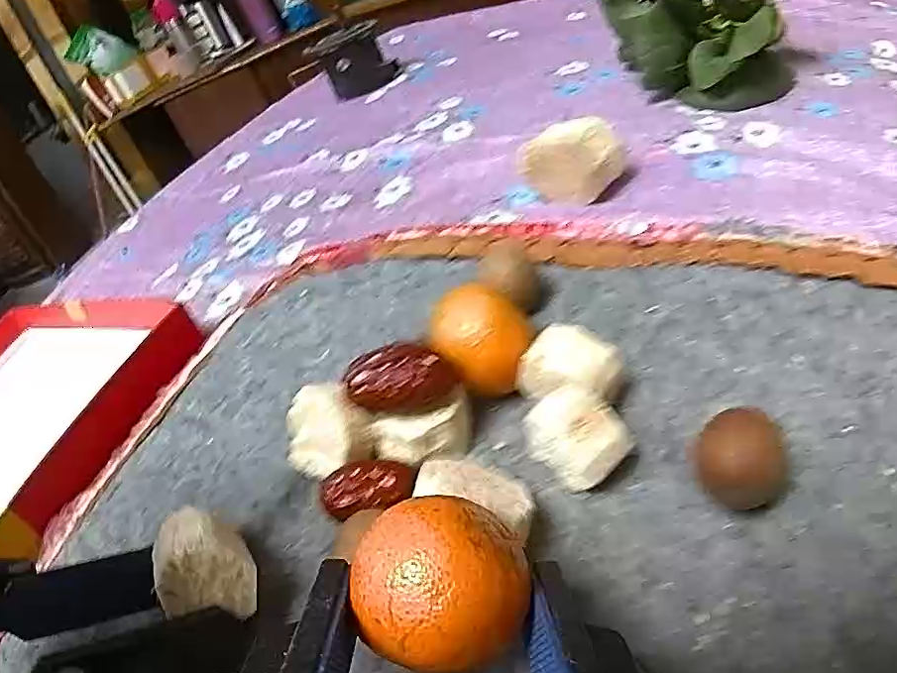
9 millimeters wide hole, the brown oval fruit at (405, 376) pass or not
=> Nope
Set the gripper width for the orange at (438, 586): how wide is it? No need to be exact.
=> 33 millimeters
How long is the brown oval fruit at (405, 376), as best you can tell? No need to be exact.
=> 31 millimeters
Estimate the distance from the camera to the orange at (438, 586). No need to be exact.
=> 101 millimeters
Who's farther from the camera here, the cut pale chunk at (576, 433) or the brown oval fruit at (405, 376)?
=> The brown oval fruit
